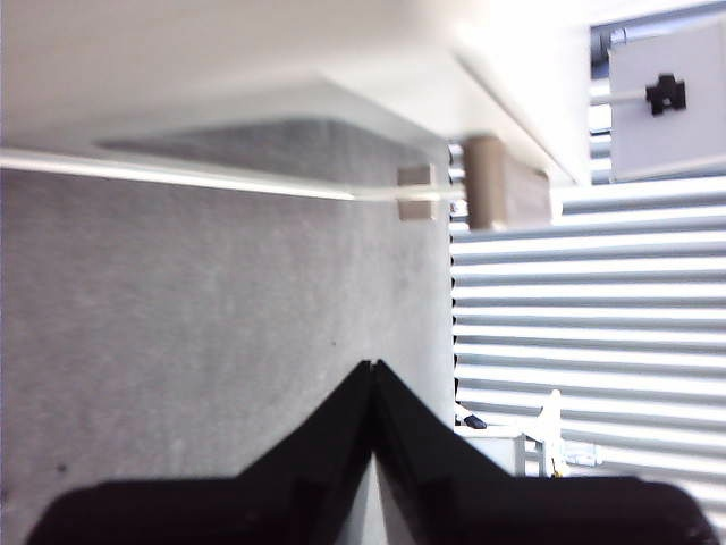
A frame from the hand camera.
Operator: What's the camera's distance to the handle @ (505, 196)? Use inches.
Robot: approximately 6.2 inches
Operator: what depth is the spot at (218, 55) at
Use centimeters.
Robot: approximately 10.0 centimeters
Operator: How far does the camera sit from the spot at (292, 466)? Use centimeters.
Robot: approximately 8.2 centimeters
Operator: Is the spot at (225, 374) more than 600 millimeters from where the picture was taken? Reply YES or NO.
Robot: NO
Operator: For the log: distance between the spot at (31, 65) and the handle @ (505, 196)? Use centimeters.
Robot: approximately 12.8 centimeters
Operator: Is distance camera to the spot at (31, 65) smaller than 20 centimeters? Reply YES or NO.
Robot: YES
